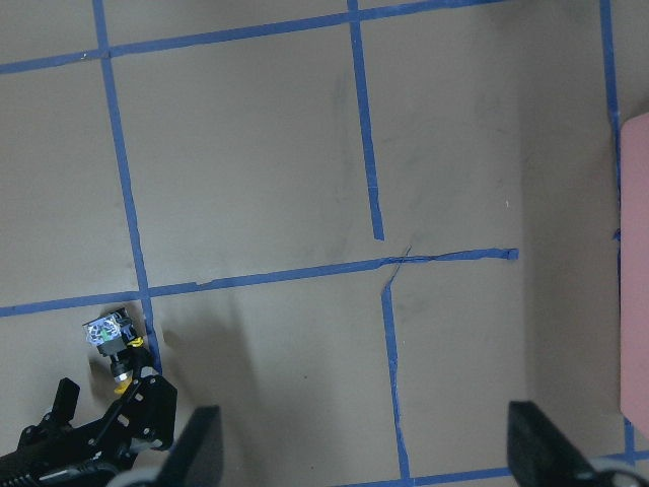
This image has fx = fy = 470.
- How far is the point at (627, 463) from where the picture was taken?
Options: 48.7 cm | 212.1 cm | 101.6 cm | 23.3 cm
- 48.7 cm
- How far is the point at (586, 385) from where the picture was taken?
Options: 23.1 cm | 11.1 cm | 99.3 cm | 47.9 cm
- 47.9 cm
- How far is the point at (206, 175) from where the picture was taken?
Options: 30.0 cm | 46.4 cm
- 46.4 cm
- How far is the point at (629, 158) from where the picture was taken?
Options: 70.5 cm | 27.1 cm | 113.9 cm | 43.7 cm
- 43.7 cm
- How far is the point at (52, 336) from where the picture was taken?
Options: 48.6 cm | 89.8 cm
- 48.6 cm
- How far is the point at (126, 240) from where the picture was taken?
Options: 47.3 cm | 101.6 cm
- 47.3 cm
